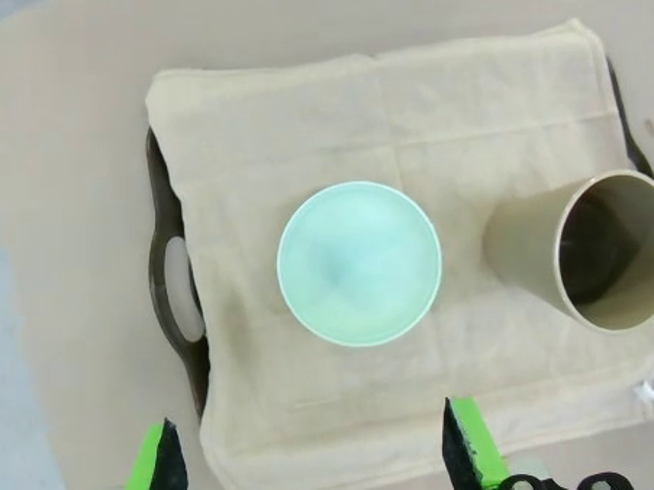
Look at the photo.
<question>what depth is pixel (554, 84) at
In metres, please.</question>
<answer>0.397 m</answer>
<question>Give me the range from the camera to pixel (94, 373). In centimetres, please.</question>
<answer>42.5 cm</answer>
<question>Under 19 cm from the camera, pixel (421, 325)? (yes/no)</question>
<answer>no</answer>
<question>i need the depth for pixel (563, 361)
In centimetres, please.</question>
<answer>41.3 cm</answer>
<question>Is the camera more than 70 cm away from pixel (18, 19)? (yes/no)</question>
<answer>no</answer>
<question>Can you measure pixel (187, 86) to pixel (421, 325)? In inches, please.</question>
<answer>10.5 in</answer>
